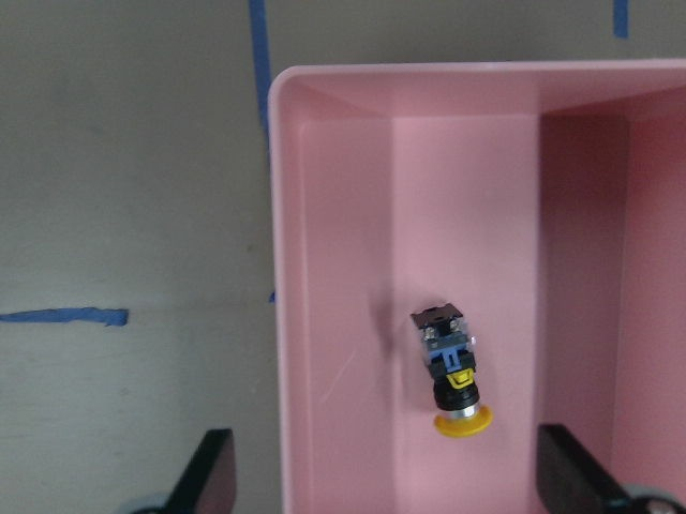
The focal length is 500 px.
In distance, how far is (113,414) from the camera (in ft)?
1.105

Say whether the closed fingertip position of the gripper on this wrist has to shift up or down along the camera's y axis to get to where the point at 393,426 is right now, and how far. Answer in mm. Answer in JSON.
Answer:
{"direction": "down", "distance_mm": 58}

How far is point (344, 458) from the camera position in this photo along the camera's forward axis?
342 mm

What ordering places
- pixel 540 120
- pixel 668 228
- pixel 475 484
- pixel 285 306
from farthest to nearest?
pixel 475 484 → pixel 540 120 → pixel 668 228 → pixel 285 306

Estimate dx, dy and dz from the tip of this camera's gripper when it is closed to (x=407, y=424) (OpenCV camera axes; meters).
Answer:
(0.031, 0.056, 0.182)

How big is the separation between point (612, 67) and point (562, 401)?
0.743 feet

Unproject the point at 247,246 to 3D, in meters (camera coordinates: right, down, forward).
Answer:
(-0.064, -0.008, 0.326)

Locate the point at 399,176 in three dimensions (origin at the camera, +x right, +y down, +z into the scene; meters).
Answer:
(0.035, -0.053, 0.322)

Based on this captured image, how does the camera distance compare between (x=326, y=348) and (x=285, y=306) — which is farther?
(x=326, y=348)

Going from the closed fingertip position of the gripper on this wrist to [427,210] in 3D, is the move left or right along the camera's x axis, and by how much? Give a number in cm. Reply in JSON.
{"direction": "right", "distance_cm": 4.2}

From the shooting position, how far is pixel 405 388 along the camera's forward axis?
13.34 inches

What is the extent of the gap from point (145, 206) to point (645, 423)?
35.3cm

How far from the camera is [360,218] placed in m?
0.323

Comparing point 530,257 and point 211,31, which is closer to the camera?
point 211,31

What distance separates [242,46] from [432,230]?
0.551 feet

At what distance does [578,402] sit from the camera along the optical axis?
0.348 meters

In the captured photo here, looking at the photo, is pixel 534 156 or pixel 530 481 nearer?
pixel 534 156

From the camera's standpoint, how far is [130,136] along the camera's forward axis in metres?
0.316

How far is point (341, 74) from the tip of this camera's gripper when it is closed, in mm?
153

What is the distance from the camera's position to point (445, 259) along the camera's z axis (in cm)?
33.0

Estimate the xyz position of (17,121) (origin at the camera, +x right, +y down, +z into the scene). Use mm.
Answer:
(-206, -86, 312)

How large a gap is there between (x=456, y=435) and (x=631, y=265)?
163 mm

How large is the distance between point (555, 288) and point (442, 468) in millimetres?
148

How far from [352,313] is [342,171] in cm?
9.3

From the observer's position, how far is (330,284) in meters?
0.327

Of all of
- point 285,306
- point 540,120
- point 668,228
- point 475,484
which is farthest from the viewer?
point 475,484

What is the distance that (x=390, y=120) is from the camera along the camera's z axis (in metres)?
0.320
